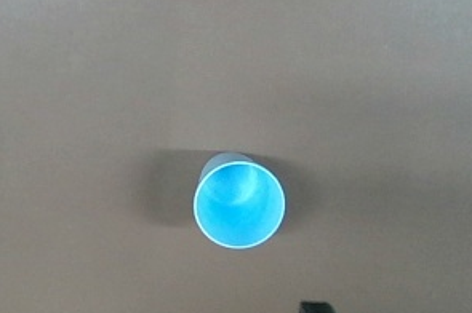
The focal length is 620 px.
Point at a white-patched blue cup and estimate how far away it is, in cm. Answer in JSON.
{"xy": [237, 198], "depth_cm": 59.3}
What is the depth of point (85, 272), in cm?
62.6
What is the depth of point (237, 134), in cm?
60.2
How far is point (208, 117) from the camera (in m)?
0.600
